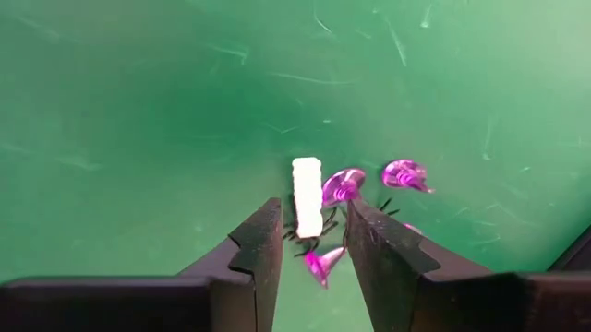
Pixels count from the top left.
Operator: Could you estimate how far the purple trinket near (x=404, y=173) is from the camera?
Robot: ~0.151 m
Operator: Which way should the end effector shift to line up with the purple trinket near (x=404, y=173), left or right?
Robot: Right
